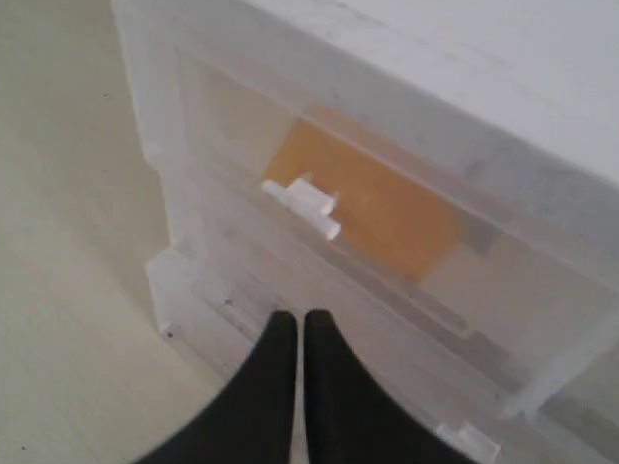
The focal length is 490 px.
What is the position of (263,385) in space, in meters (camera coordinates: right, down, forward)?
(-0.008, 0.026, 0.084)

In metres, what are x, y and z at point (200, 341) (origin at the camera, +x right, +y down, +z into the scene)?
(-0.067, 0.067, 0.307)

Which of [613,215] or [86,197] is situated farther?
[86,197]

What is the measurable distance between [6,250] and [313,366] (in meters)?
0.315

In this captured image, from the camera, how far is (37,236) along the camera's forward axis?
342mm

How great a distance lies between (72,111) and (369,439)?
0.436m

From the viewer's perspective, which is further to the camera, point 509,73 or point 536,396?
point 536,396

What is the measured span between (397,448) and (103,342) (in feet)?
0.902

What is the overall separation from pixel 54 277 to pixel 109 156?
0.115 metres

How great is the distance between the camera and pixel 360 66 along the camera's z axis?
0.119 m

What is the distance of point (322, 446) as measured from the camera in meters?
0.072

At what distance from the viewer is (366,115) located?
0.127 metres

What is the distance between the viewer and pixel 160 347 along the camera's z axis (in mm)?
303

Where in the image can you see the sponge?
[384,204]

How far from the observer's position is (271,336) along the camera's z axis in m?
0.100

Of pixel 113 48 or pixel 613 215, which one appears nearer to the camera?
pixel 613 215

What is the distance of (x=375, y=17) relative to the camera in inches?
5.11

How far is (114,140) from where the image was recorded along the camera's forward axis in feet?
1.336
